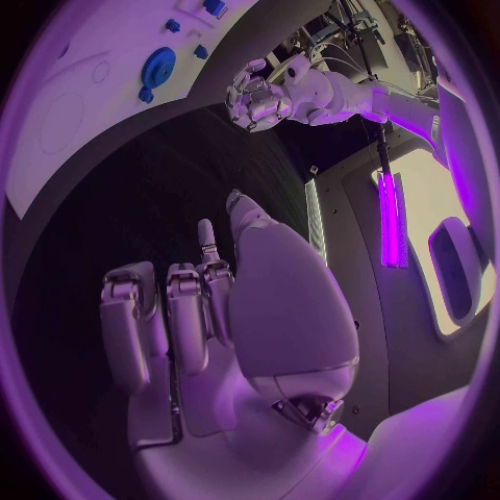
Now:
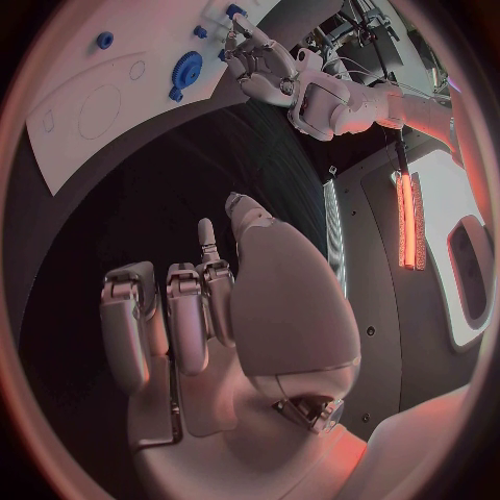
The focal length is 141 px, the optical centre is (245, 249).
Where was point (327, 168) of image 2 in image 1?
[308, 167]
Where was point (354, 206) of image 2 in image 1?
[335, 205]
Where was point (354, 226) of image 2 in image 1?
[336, 225]
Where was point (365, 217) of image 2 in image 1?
[346, 215]
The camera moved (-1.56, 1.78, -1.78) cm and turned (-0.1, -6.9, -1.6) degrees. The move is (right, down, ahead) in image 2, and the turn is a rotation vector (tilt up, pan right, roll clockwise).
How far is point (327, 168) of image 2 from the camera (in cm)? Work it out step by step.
Match in image 1: (308, 167)
Lens distortion: too large to triangulate
Estimated depth ≈ 258.8 cm
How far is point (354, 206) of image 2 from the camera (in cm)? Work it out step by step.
Match in image 1: (335, 205)
Lens distortion: too large to triangulate
Estimated depth ≈ 181.6 cm
